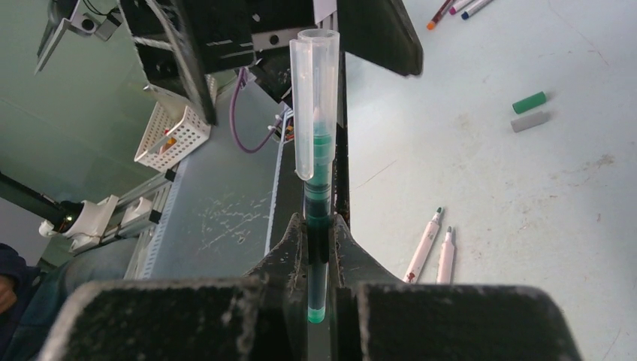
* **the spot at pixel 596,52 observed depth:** 33.8 cm
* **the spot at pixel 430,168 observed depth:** 39.3 cm
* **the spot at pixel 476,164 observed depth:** 35.9 cm
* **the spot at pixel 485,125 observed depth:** 37.6 cm
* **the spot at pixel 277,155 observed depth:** 60.5 cm
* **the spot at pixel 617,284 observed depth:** 24.2 cm
